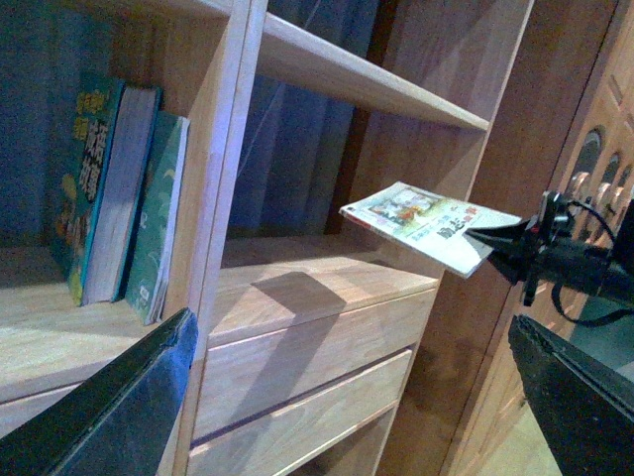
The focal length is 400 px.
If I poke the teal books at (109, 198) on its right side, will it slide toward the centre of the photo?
no
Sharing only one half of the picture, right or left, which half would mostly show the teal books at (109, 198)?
left
